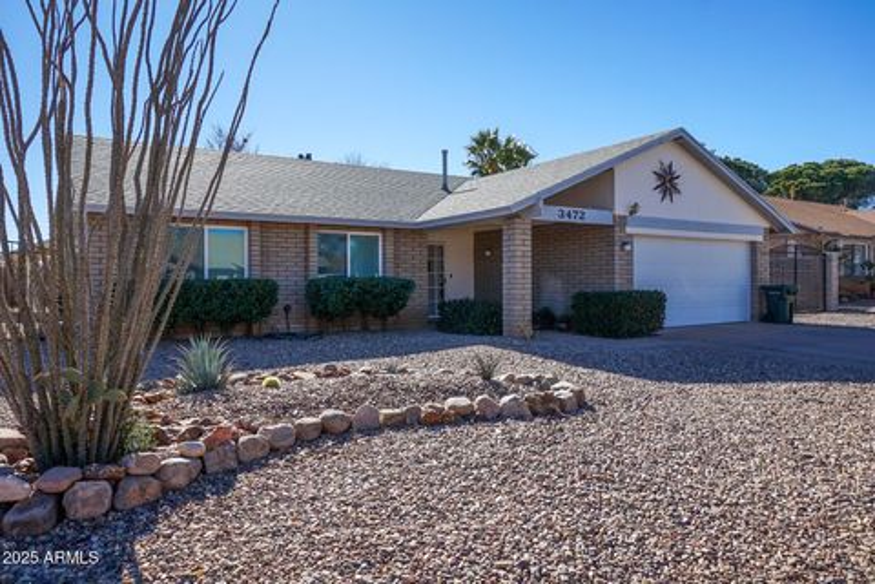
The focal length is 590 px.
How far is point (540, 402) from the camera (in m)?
5.68
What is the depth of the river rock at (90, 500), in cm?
327.1
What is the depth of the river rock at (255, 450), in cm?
424.2
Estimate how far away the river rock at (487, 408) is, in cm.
544.1
